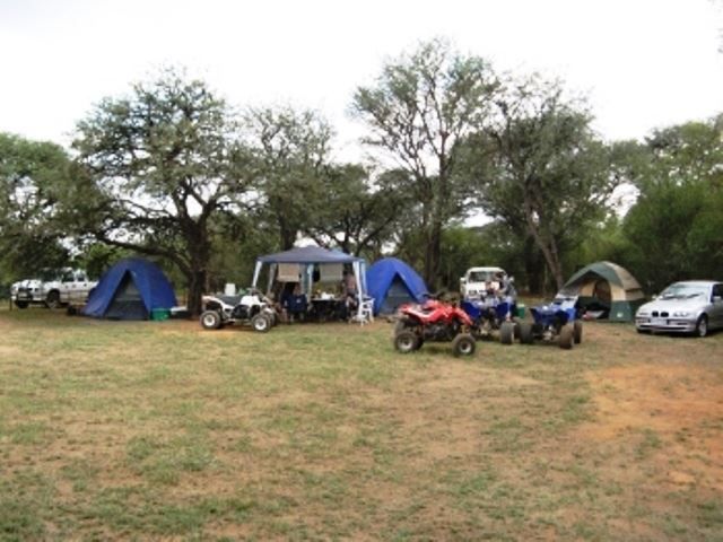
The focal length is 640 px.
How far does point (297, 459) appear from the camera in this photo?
16.8ft

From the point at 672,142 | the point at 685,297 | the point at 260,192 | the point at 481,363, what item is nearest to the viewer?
the point at 481,363

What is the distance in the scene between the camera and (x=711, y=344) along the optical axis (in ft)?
40.4

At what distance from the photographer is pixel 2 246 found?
16484mm

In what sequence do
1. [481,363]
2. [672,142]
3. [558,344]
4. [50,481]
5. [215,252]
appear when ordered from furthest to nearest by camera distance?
[672,142]
[215,252]
[558,344]
[481,363]
[50,481]

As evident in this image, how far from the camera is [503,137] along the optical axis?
2314 centimetres

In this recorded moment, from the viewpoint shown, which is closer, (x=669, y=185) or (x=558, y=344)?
(x=558, y=344)

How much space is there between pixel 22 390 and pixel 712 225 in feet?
54.9

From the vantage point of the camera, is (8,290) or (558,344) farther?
(8,290)

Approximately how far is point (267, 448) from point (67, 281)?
18.5m

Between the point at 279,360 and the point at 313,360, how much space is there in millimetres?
532

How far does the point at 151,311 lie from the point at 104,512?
13920 mm

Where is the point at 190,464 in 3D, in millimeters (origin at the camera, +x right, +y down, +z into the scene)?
(-1303, 1475, 4879)

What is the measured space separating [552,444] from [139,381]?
5180 millimetres

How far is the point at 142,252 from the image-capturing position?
18.4 meters

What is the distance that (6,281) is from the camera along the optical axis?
22.7 metres

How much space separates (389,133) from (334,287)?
23.4 ft

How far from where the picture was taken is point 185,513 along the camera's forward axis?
156 inches

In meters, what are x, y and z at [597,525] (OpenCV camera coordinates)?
(1.43, 1.55, 3.90)

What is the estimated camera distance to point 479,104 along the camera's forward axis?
22.9 m

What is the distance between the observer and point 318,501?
4.22m

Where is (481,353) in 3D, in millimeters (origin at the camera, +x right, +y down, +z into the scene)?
(2045, 1411, 10891)

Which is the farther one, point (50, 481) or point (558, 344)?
point (558, 344)
